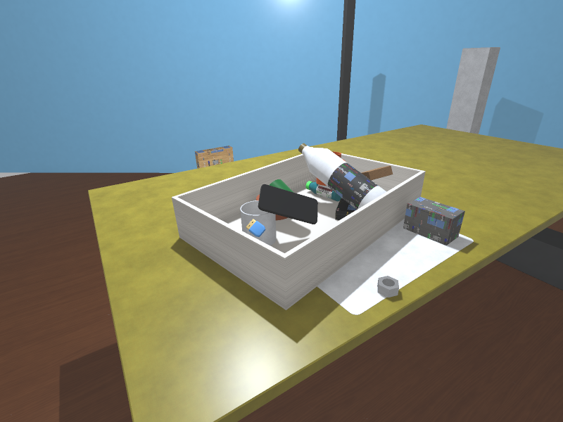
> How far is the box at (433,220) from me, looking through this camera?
Roughly 78.4 cm.
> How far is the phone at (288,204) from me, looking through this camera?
Roughly 77.9 cm.
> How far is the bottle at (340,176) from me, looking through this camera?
Roughly 86.9 cm.
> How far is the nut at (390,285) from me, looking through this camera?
Roughly 64.2 cm.
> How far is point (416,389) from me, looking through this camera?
Roughly 129.5 cm.
